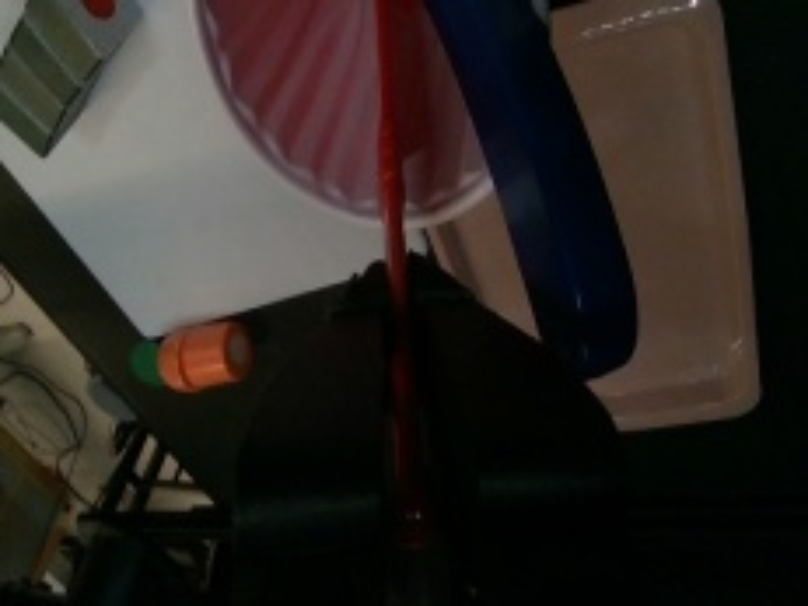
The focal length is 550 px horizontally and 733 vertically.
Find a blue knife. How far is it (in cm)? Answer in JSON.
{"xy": [512, 131], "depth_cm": 12.1}
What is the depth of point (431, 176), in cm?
16.7
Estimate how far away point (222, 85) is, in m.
0.17
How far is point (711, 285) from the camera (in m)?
0.29
